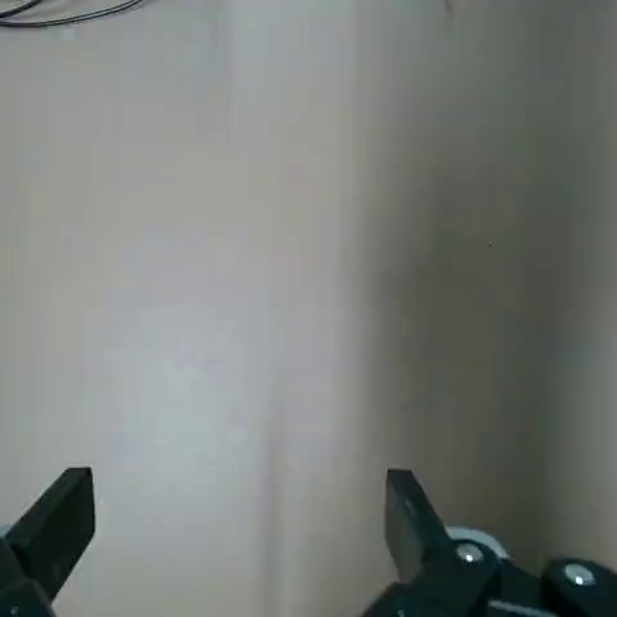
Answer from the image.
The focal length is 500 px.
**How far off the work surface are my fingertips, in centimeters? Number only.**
47

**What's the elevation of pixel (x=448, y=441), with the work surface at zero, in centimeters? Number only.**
0

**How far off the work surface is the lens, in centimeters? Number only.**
62

